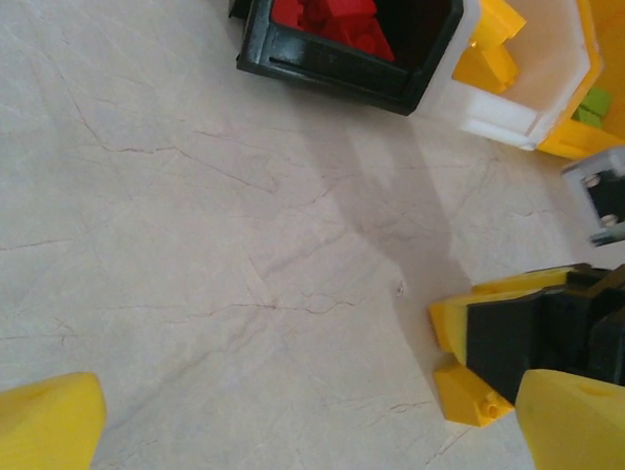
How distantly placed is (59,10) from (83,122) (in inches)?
2.53

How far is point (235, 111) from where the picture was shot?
247mm

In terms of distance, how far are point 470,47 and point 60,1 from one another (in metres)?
0.275

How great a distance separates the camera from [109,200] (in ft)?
0.667

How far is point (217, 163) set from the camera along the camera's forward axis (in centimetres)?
23.4

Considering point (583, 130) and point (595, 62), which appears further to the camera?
point (583, 130)

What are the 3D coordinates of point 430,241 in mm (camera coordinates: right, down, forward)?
(83, 5, 293)

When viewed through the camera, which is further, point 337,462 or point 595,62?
point 595,62

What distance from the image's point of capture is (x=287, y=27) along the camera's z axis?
0.726ft

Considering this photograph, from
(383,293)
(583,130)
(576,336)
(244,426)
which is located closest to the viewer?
(576,336)

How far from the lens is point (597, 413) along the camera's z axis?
0.229ft

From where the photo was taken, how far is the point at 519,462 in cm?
28.3

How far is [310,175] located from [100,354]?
15.2 cm

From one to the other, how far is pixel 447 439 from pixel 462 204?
165mm

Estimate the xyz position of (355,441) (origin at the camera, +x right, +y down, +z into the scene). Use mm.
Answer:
(24, 116, 232)

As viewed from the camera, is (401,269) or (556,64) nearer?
(401,269)

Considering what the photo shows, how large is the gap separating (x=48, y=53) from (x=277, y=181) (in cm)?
13.5

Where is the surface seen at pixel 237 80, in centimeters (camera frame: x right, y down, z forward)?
(-4.6, -9.5, 25.2)

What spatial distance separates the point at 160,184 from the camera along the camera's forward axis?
21.7cm

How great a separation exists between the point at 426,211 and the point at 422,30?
0.390ft

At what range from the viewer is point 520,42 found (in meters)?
0.337

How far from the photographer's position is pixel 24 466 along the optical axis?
0.222 feet

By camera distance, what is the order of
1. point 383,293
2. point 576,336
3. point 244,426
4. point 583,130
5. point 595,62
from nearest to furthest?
point 576,336 → point 244,426 → point 383,293 → point 595,62 → point 583,130
